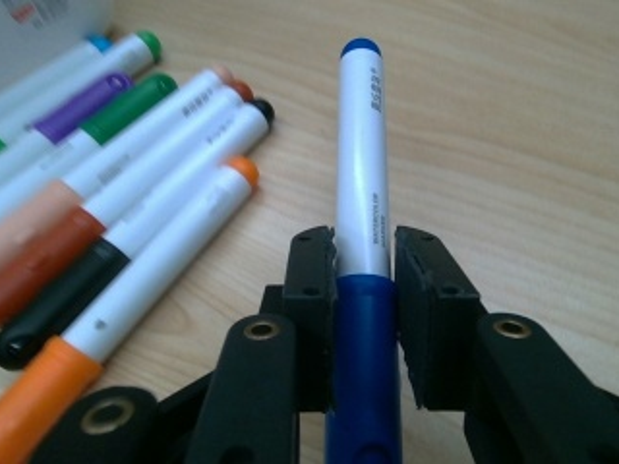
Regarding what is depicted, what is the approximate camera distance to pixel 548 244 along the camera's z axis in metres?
0.16

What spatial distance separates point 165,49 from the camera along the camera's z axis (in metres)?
0.23

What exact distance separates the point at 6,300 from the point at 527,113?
0.22m

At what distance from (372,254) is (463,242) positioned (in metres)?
0.07

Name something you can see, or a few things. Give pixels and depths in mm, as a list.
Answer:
- blue-capped white marker [364,157]: 125 mm

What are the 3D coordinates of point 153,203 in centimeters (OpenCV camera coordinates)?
(-5.7, -1.0, 15.7)

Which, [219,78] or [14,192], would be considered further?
[219,78]

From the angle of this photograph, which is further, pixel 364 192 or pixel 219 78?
pixel 219 78

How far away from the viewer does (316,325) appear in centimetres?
7.4

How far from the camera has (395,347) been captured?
0.09m

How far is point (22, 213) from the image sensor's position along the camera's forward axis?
15.7cm

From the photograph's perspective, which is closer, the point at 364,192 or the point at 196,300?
the point at 364,192

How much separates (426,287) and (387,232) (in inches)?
1.49

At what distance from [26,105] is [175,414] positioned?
0.18 metres

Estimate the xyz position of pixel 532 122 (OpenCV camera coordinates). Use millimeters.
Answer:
(105, -51, 191)

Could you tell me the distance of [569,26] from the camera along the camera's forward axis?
0.753 feet

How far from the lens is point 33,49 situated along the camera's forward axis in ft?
0.64

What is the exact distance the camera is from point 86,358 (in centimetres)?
12.9
